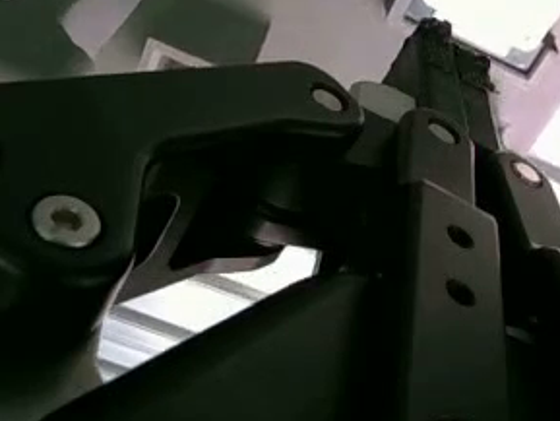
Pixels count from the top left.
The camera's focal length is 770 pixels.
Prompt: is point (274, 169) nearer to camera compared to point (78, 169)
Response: No.

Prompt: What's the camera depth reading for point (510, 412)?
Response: 7.1 centimeters.

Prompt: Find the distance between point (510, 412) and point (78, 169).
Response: 4.9 centimeters.

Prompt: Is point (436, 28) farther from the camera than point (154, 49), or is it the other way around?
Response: Point (154, 49).

